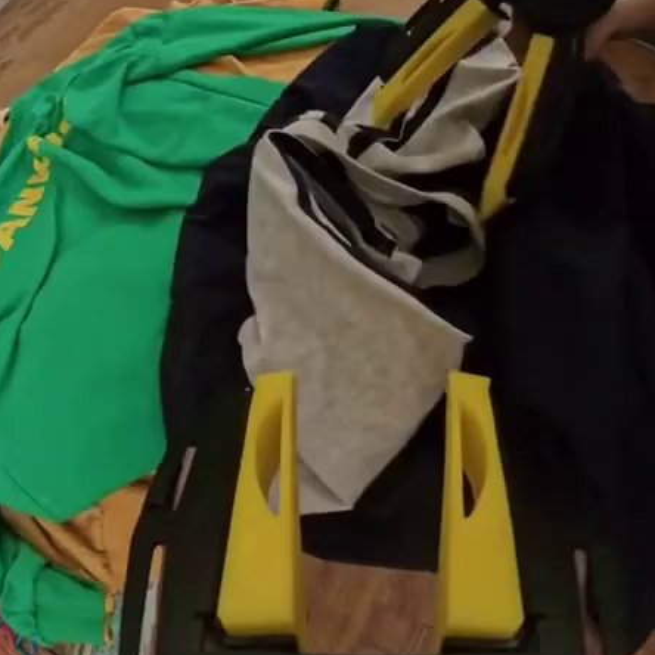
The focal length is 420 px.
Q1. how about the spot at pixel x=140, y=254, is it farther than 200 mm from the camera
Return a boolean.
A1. True

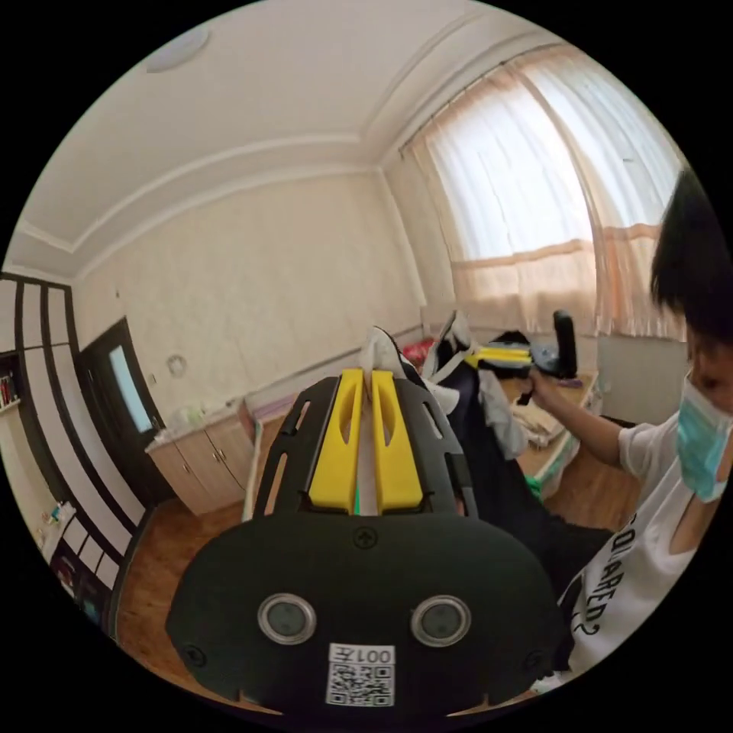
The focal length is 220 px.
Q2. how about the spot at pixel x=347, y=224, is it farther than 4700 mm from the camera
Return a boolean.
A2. False

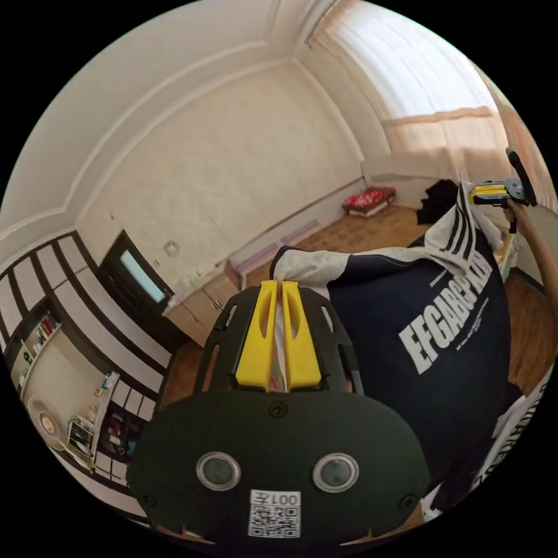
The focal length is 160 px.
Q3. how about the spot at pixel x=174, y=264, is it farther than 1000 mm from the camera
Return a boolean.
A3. True

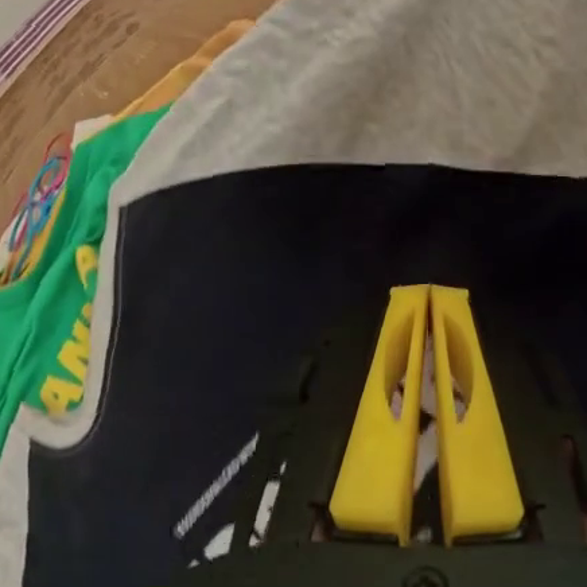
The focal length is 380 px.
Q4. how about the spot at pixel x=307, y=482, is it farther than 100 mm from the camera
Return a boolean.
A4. False

